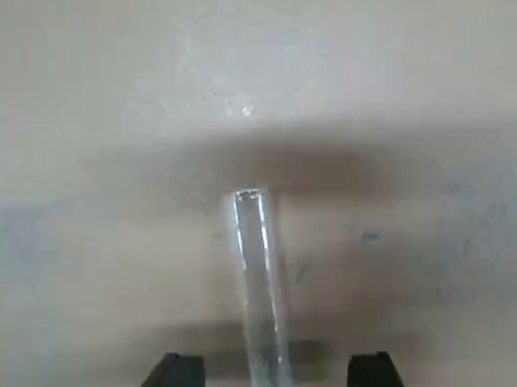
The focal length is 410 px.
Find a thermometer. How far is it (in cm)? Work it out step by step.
Position in the image: (264, 328)
Edge pixels: (245, 340), (286, 335)
Apparent size = √((286 − 245)² + (340 − 335)²) = 41 px
Real size ≈ 1.8 cm
Distance from the camera = focal length × real size / apparent size = 410 × 1.8 / 41 = 18.0 cm
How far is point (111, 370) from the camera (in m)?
0.183
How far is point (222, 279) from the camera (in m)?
0.173
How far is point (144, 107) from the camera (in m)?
0.157
